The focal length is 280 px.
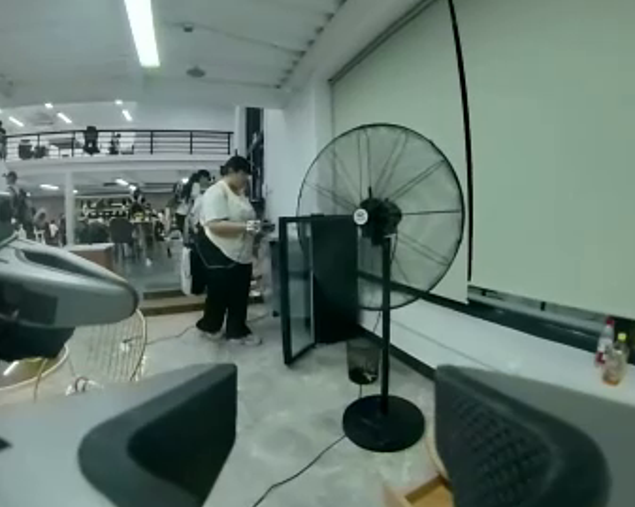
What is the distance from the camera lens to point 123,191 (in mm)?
3681

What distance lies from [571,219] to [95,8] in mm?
3646

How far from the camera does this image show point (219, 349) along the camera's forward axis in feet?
7.372

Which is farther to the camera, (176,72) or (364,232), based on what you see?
(176,72)

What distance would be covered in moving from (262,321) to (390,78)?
2.583m

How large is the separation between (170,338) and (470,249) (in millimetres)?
2536

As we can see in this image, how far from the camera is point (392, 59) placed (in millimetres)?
1980

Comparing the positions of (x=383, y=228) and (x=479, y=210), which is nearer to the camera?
(x=383, y=228)

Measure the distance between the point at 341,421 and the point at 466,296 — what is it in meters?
1.016

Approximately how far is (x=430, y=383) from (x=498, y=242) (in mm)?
968

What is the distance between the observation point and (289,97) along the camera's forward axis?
3665 mm

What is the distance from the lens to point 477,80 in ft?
4.404

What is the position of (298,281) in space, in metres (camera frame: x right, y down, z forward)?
(-0.143, 0.217, 2.172)

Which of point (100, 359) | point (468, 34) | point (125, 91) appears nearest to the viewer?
point (468, 34)

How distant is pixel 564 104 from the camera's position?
3.106ft

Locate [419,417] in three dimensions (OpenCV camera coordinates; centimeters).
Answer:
(51.2, 84.7, 132.5)

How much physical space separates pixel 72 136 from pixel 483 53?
4.991m

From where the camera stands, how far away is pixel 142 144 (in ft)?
11.991

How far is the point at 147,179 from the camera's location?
372.9 centimetres

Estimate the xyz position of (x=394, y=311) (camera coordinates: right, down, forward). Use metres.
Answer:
(0.551, 0.424, 2.000)

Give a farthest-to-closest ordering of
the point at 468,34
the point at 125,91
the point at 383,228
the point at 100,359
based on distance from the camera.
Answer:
the point at 125,91 > the point at 100,359 > the point at 468,34 > the point at 383,228

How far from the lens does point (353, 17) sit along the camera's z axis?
1.981m

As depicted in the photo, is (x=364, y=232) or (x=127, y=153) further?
(x=127, y=153)
